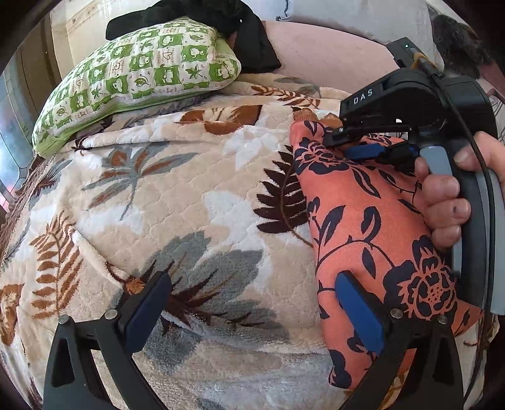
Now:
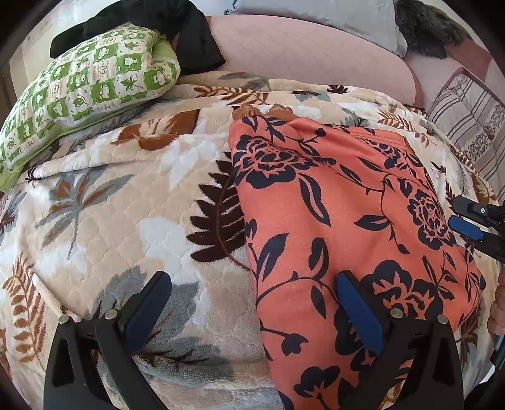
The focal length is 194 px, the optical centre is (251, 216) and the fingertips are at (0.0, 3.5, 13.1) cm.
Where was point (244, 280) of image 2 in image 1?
[304, 252]
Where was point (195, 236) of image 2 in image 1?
[261, 210]
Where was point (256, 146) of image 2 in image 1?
[316, 147]
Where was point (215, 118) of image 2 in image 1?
[276, 115]
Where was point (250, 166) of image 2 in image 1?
[311, 159]
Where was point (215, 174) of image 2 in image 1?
[278, 162]
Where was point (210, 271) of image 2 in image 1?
[274, 241]
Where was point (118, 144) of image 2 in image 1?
[183, 124]
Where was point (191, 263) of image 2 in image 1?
[256, 233]
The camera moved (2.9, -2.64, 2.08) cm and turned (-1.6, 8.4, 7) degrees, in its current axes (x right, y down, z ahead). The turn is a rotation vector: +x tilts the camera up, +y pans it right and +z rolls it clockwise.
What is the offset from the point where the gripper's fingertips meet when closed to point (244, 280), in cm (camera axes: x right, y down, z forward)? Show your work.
Match in image 1: (304, 252)
Lens distortion: small
With the camera's turn undone = (304, 252) rotated by (1.6, -8.4, -7) degrees = (278, 241)
Disparity in y = 241 - 280 = -39 px
Pixels from centre = 241 - 216 = 25 px
Depth = (focal length · move down - pixels from centre · move ahead) / disparity = (194 · (-2.64) - 25 · 2.08) / (-39) = (-512.16 - 52) / (-39) = -564.16 / (-39) = 14.5 cm
Right of the camera = (x - centre x) · depth / focal length = (244 - 251) · 14.5 / 194 = -0.5 cm
Down from the camera = (y - centre y) · depth / focal length = (280 - 216) · 14.5 / 194 = 4.8 cm
Offset = (right, down, depth) - fingertips = (-0.5, 4.8, 14.5) - (0.0, 3.5, 13.1) = (-0.5, 1.3, 1.4) cm
Is that point where the fingertips would close? maybe
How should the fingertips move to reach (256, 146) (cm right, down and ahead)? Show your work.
Match in image 1: (316, 147)
Lens distortion: too large to triangulate
Depth by eye ≈ 15.7 cm
Right of the camera ≈ 0.4 cm
Down from the camera ≈ -5.9 cm
Offset = (right, down, depth) - fingertips = (0.4, -5.9, 15.7) - (0.0, 3.5, 13.1) = (0.4, -9.4, 2.6) cm
Is that point where the fingertips would close? no
